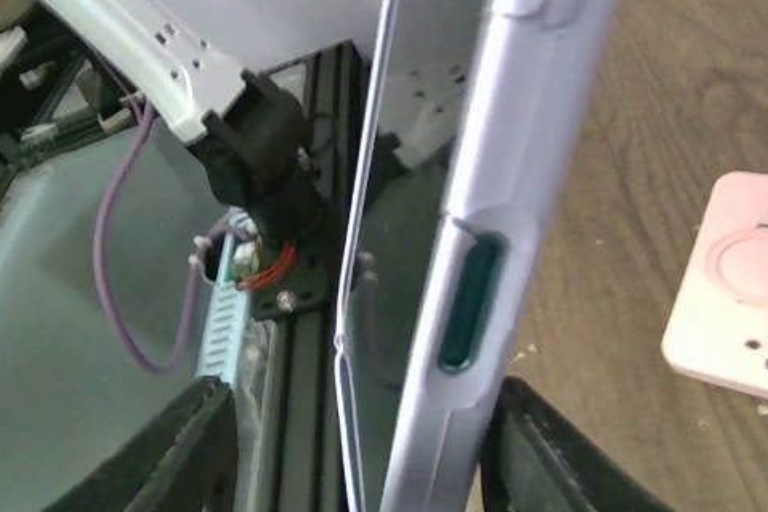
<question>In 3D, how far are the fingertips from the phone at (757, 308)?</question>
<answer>approx. 34.0 cm</answer>
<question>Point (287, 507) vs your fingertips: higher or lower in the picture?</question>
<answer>lower</answer>
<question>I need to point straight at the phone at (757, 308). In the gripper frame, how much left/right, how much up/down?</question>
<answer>22.4 cm right, 13.6 cm down</answer>
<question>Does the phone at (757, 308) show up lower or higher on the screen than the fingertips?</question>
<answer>higher</answer>
